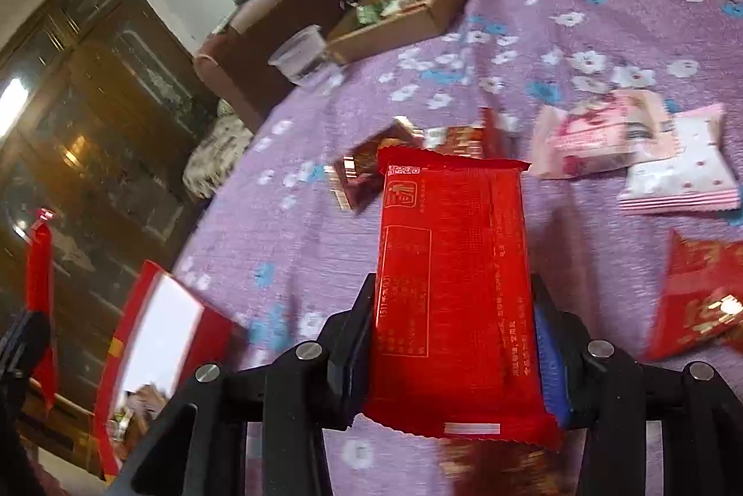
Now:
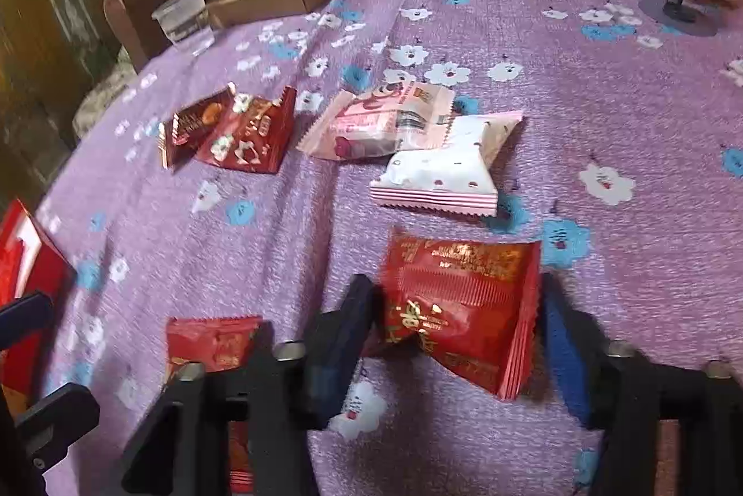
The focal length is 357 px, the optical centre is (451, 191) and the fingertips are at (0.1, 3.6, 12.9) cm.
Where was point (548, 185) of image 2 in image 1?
out of view
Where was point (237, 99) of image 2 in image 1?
[420, 131]
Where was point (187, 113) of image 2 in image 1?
[359, 152]
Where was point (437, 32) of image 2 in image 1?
[601, 35]
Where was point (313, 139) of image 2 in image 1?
[537, 161]
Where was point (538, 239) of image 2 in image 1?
out of view
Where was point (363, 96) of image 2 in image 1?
[578, 112]
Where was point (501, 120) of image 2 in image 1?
[712, 117]
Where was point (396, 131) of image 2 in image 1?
[627, 143]
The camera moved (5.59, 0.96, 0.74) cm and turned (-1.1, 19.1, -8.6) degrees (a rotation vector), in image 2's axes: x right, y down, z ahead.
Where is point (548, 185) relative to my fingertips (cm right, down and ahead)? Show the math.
Same point in image 1: out of view, so can't triangulate
Estimated depth ≈ 15.2 cm
Right of the camera = (x - centre x) × depth / focal length = (548 - 451) × 15.2 / 357 = 4.1 cm
Down from the camera = (y - centre y) × depth / focal length = (185 - 191) × 15.2 / 357 = -0.3 cm
Offset = (right, down, depth) - fingertips = (4.1, -0.3, 15.2) - (0.1, 3.6, 12.9) = (4.0, -3.9, 2.3) cm
If I closed now, would that point be between the fingertips? no
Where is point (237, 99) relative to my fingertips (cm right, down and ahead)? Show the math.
Same point in image 1: (420, 131)
Lens distortion: too large to triangulate
Estimated depth ≈ 20.2 cm
Right of the camera ≈ -14.3 cm
Down from the camera ≈ -6.1 cm
Offset = (right, down, depth) - fingertips = (-14.3, -6.1, 20.2) - (0.1, 3.6, 12.9) = (-14.4, -9.7, 7.3) cm
If I closed now, would that point be between the fingertips? no
